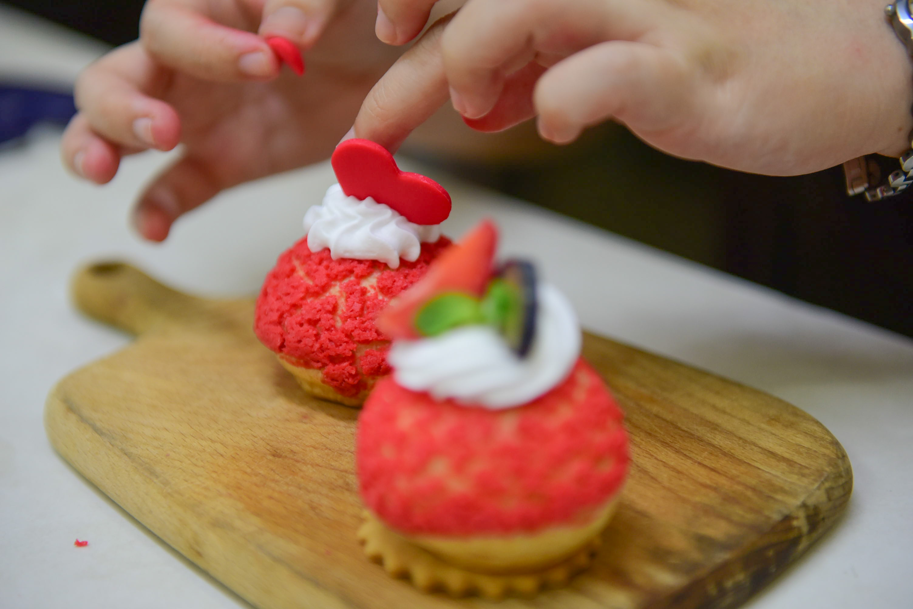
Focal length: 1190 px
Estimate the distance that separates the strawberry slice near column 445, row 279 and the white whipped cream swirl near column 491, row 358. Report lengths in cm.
2.1 cm.
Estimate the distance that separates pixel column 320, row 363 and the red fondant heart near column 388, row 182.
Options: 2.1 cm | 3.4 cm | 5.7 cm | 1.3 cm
5.7 cm
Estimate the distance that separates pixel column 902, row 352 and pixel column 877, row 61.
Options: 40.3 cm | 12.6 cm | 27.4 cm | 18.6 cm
12.6 cm
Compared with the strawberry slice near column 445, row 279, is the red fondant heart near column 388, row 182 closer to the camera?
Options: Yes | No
No
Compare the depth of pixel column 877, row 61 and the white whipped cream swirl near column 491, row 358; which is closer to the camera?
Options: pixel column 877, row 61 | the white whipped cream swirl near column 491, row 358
the white whipped cream swirl near column 491, row 358
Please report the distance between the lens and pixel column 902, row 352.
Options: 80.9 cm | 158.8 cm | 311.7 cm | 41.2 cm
41.2 cm
